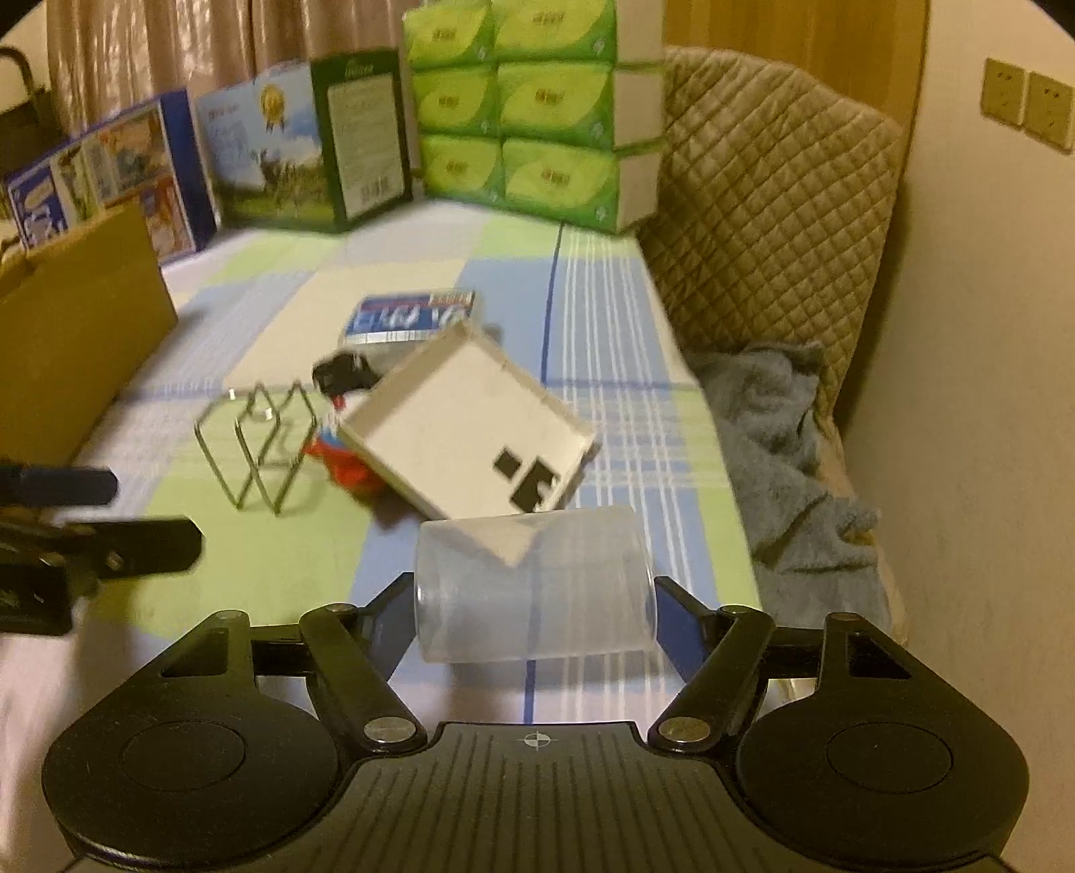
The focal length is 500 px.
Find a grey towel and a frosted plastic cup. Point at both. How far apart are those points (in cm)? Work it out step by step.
Grey towel: pixel (811, 571), depth ≈ 52.2 cm
Frosted plastic cup: pixel (535, 586), depth ≈ 13.1 cm
Difference in the image plane ≈ 33.9 cm
Depth difference = 52.2 − 13.1 = 39.1 cm
Straight-line distance = √(difference in the image plane² + depth difference²) = √(33.9² + 39.1²) = 51.7 cm
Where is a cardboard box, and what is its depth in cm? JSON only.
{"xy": [304, 144], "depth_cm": 39.5}
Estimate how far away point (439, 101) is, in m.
0.43
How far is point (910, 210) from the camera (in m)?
0.53
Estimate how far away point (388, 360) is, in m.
0.28
